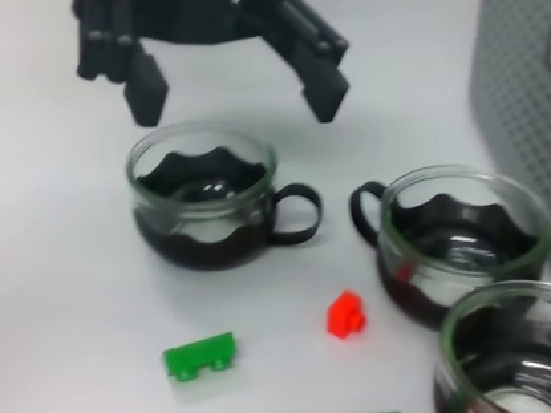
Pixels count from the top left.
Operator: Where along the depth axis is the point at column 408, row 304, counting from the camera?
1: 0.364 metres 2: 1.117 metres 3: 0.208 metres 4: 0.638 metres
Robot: 1
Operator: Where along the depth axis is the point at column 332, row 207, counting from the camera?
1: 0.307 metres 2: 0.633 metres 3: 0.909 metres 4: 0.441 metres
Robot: 4
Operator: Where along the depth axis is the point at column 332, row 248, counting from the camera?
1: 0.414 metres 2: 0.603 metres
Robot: 1
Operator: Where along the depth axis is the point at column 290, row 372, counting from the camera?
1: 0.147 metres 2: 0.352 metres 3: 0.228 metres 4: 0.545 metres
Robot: 2
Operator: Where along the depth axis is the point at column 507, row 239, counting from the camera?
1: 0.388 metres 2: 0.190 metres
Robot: 1
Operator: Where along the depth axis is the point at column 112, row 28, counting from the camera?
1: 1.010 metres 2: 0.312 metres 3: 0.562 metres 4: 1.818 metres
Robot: 2
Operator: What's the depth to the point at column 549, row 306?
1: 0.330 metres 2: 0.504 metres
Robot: 1
